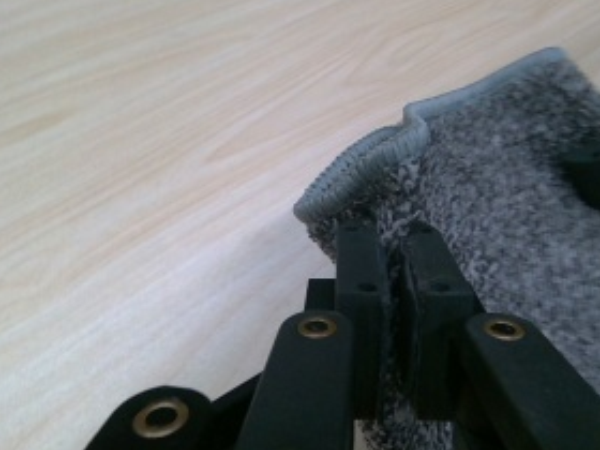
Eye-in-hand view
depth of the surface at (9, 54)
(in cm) 22.5 cm.
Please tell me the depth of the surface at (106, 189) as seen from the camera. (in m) 0.188 m.
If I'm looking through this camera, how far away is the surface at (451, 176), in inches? 4.9 in.
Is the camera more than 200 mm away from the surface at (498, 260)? No.
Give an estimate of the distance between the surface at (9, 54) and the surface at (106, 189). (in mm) 93 mm.
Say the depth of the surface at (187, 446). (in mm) 55 mm.
